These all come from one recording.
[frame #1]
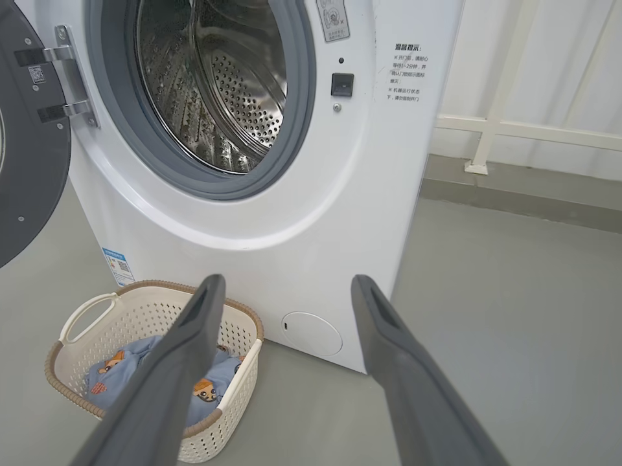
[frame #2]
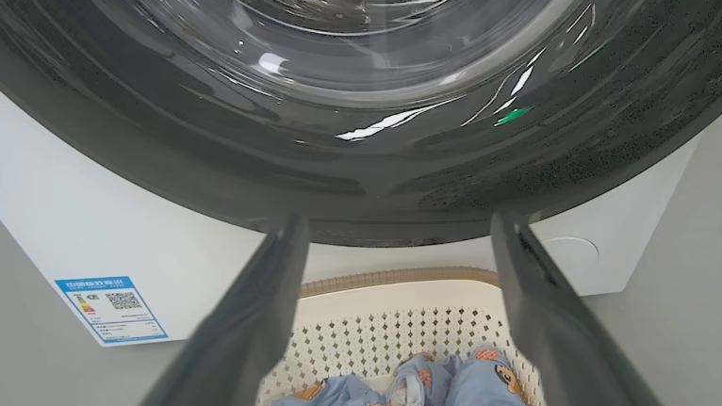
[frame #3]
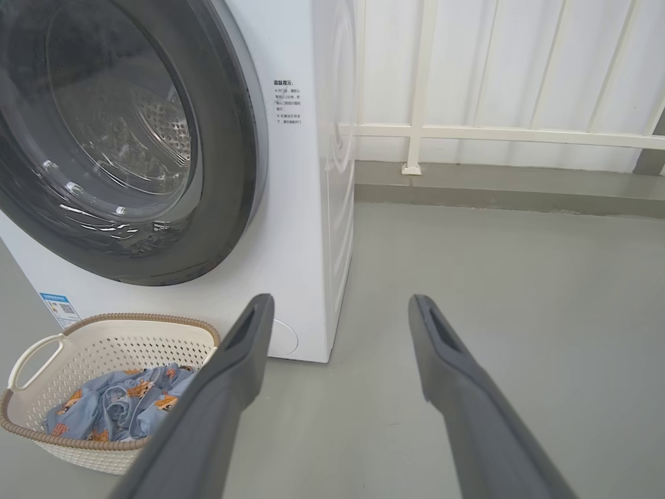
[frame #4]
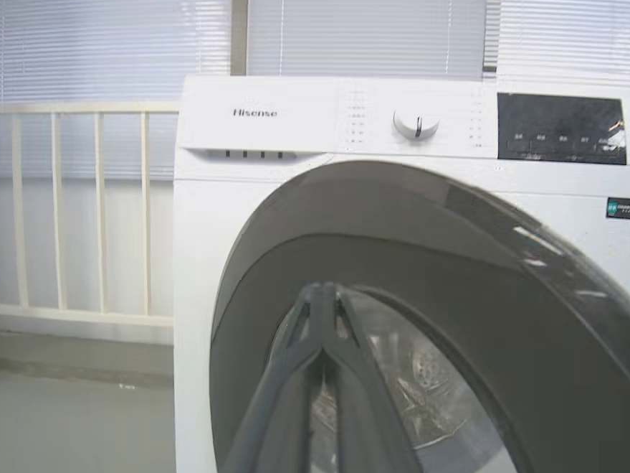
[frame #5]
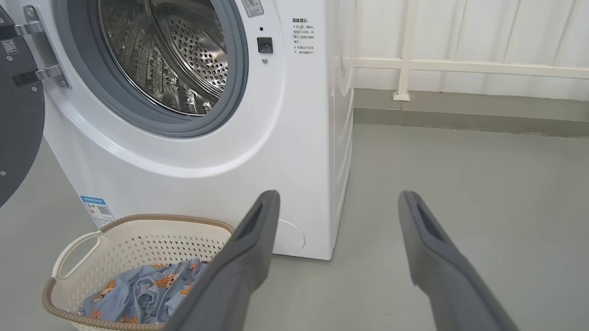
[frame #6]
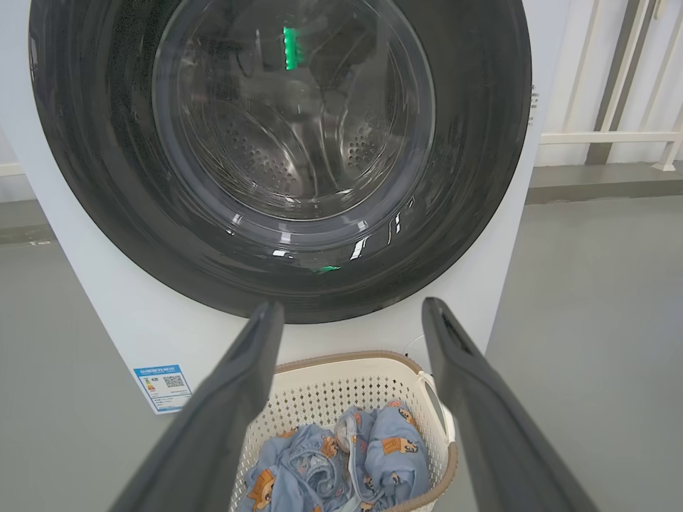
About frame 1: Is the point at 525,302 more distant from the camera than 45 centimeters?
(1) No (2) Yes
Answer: 2
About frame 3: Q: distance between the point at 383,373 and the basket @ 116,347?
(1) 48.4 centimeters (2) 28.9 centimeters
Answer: 1
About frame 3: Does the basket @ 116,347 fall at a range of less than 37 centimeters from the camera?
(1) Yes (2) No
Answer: 2
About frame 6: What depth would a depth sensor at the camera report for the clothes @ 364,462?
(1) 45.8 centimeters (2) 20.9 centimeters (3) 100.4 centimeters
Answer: 1
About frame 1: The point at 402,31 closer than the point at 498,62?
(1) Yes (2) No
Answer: 1
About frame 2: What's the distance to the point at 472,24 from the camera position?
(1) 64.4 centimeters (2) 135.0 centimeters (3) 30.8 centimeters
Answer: 3
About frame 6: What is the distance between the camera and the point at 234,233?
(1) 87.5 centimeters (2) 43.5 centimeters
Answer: 2
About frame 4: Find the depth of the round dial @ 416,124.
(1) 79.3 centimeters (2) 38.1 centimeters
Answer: 2
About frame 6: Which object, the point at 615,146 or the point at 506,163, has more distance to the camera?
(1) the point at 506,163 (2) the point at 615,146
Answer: 2
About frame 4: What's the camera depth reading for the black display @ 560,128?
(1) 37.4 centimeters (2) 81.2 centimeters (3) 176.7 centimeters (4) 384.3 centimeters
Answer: 1
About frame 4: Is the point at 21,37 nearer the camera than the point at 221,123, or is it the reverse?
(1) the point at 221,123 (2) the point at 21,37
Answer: 1
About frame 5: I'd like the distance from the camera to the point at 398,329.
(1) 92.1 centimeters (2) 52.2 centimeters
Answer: 2
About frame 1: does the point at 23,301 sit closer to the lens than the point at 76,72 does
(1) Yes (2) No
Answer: 2
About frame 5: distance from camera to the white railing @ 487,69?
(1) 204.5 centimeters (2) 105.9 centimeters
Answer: 2
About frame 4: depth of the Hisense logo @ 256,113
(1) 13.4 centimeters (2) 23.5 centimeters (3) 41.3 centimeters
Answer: 3
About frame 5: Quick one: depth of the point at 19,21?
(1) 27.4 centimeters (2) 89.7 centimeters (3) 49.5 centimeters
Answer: 3
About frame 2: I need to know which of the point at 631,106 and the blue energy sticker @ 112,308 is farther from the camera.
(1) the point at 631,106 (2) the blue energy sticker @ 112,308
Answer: 2
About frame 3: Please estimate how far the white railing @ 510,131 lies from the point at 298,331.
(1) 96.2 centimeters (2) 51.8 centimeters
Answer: 1
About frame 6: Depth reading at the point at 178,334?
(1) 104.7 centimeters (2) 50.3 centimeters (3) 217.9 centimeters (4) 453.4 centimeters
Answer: 2
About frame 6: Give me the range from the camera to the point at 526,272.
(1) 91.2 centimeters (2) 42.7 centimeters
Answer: 1
